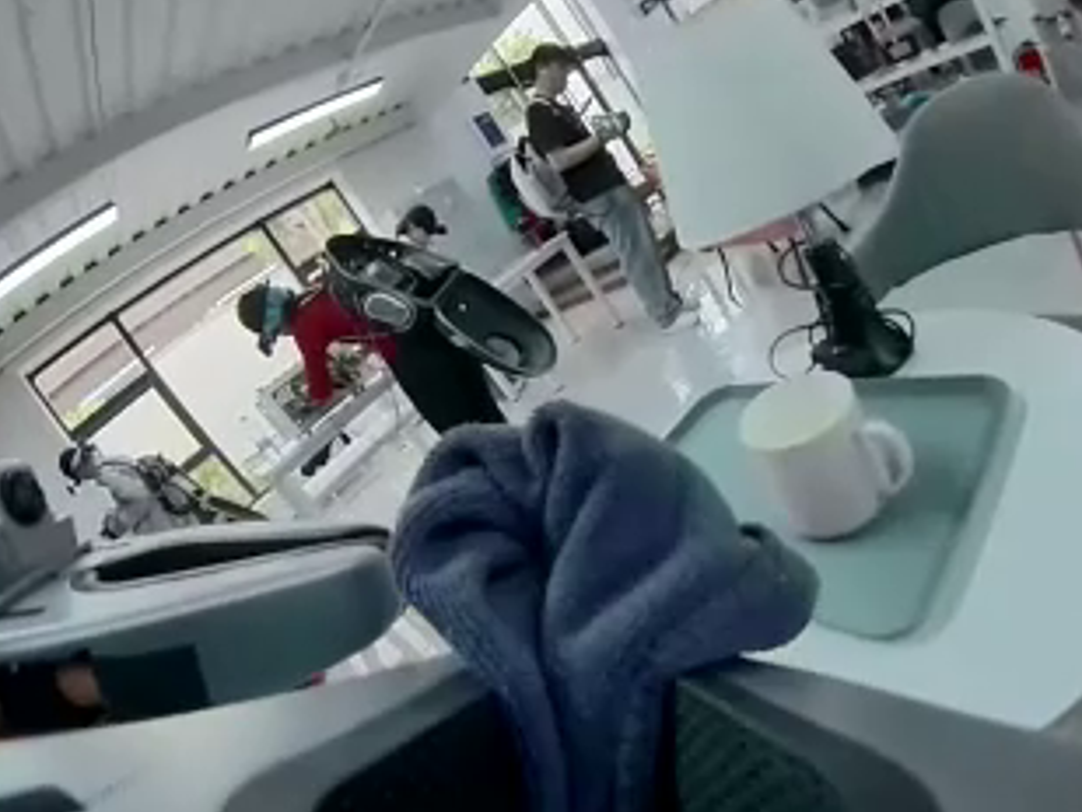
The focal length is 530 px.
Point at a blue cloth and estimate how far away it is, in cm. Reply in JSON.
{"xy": [583, 568], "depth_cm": 9.5}
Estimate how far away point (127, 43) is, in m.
1.79
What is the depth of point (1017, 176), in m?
0.64
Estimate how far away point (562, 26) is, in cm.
402.7
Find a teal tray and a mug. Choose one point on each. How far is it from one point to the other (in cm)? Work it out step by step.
Teal tray: at (894, 575), depth ≈ 28.8 cm
Mug: at (831, 463), depth ≈ 31.4 cm
Difference in the image plane ≈ 7.6 cm
Depth difference = 31.4 - 28.8 = 2.6 cm
Total distance = √(difference in the image plane² + depth difference²) = √(7.6² + 2.6²) = 8.0 cm
